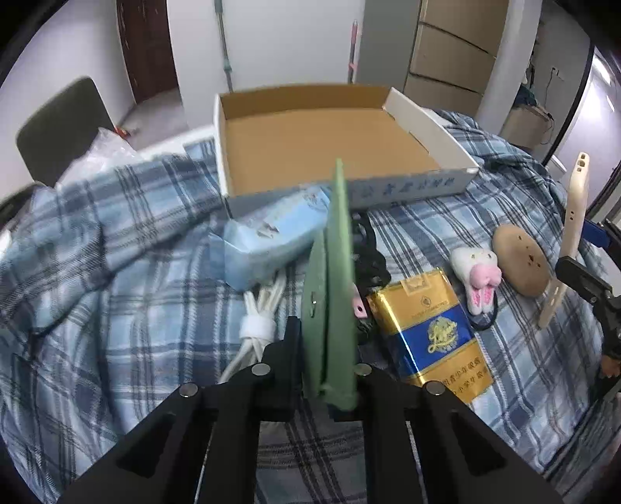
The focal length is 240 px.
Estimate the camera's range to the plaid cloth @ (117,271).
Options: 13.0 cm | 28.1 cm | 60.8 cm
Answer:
13.0 cm
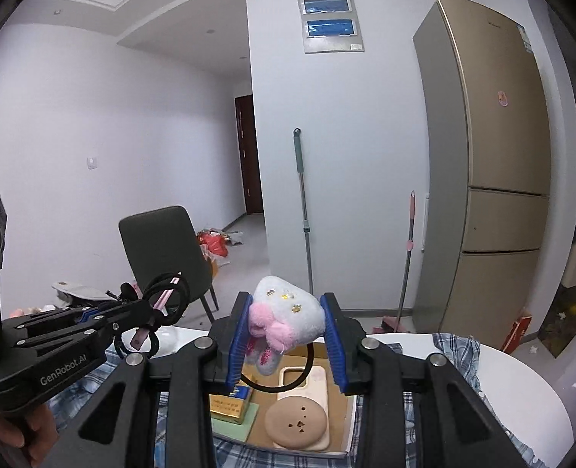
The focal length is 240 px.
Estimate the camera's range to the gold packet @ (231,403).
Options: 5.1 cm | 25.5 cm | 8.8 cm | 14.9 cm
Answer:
25.5 cm
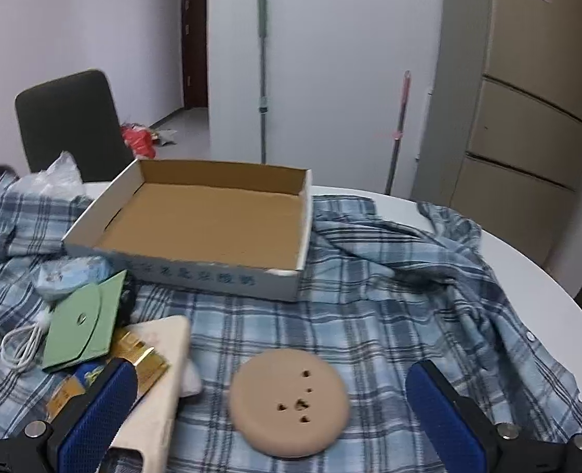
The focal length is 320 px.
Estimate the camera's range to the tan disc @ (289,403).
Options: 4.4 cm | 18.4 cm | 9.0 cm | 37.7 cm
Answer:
18.4 cm
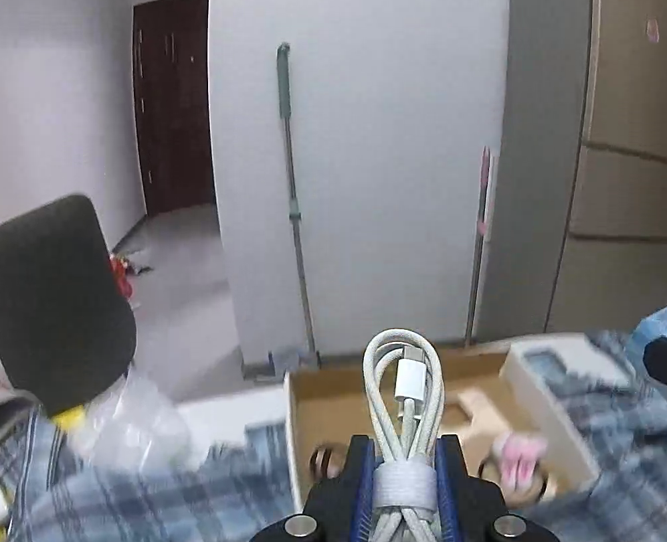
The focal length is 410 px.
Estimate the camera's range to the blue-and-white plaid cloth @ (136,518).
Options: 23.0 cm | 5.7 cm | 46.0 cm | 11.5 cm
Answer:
23.0 cm
